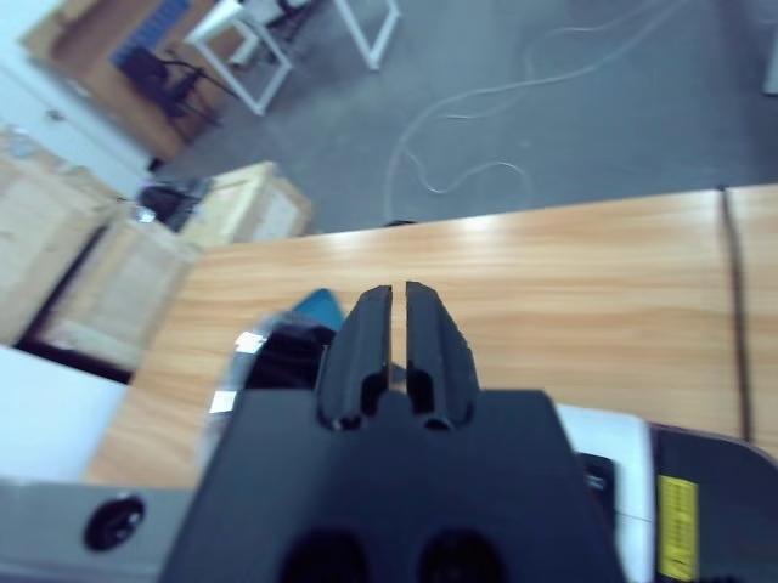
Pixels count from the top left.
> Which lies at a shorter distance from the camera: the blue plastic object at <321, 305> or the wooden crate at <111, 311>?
Looking at the blue plastic object at <321, 305> and the wooden crate at <111, 311>, what sits nearer the lens is the blue plastic object.
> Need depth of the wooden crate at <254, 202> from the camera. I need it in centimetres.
The camera is separated from the wooden crate at <254, 202> by 128.6 centimeters.
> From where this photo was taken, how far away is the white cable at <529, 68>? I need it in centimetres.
Seen from the camera, the white cable at <529, 68> lies at a depth of 188.2 centimeters.
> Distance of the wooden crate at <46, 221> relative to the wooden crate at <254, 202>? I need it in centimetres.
The wooden crate at <46, 221> lies at a distance from the wooden crate at <254, 202> of about 58.3 centimeters.
